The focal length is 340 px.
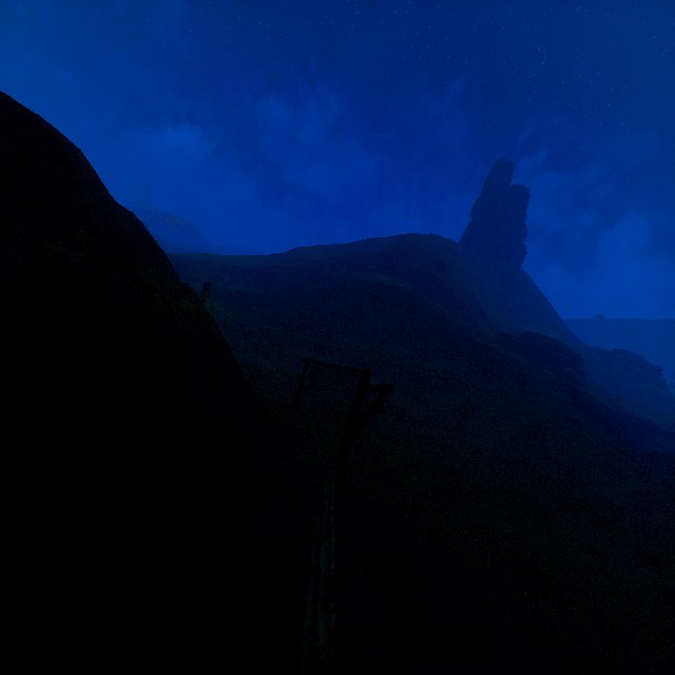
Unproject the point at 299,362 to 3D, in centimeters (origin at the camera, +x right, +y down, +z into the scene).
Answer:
(-311, 200, 2728)

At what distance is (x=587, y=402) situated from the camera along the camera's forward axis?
31.8 m

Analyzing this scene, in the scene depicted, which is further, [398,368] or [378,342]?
[378,342]

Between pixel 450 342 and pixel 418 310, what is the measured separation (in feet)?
19.6

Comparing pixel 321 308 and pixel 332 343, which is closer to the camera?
pixel 332 343

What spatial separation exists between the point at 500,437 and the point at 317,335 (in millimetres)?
19159

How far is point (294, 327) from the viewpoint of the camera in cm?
3406

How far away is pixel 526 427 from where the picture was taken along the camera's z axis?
22.4 metres

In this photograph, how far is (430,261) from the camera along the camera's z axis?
53.8 meters

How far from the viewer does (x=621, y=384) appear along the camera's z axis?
59.2m

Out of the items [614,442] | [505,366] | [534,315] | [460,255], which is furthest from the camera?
[534,315]

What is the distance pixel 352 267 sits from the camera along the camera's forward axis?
52.3 metres

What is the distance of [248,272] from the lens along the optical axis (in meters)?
51.1

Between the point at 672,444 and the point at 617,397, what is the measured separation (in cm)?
1639

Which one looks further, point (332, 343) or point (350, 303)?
point (350, 303)

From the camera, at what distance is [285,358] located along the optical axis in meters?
27.5

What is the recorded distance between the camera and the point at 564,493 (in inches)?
475

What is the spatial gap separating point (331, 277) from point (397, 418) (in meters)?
30.7

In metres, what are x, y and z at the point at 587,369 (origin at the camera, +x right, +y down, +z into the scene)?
(42.58, 5.47, 57.38)

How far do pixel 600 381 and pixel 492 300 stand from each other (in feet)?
73.7

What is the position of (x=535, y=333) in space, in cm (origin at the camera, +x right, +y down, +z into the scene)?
(2867, -54, 4894)

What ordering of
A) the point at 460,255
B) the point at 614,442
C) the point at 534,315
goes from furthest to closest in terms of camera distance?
the point at 534,315 → the point at 460,255 → the point at 614,442

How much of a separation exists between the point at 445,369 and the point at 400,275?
916 inches
